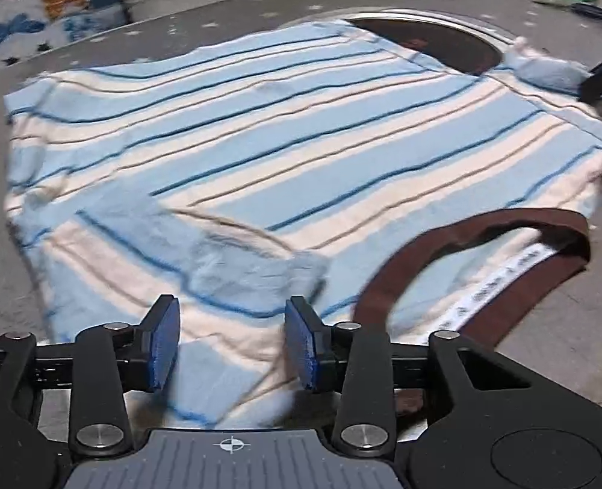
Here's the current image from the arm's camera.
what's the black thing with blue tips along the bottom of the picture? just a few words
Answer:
the robot's gripper
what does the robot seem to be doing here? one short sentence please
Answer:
it seems to be handling or folding a striped shirt laid out on a surface.
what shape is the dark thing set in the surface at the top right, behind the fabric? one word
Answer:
round
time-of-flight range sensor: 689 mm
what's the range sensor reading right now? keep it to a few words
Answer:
689 mm
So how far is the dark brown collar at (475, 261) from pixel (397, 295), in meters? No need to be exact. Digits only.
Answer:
0.04
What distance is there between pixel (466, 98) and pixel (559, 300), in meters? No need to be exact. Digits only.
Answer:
0.18
